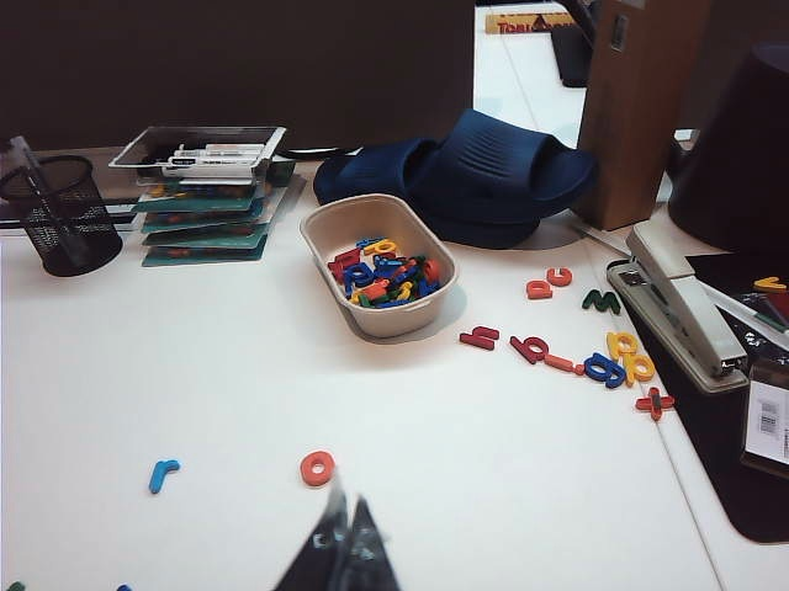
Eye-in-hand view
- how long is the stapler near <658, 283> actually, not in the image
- 0.144 m.
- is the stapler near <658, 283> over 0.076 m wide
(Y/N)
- N.
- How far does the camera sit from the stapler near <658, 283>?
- 0.476 m.
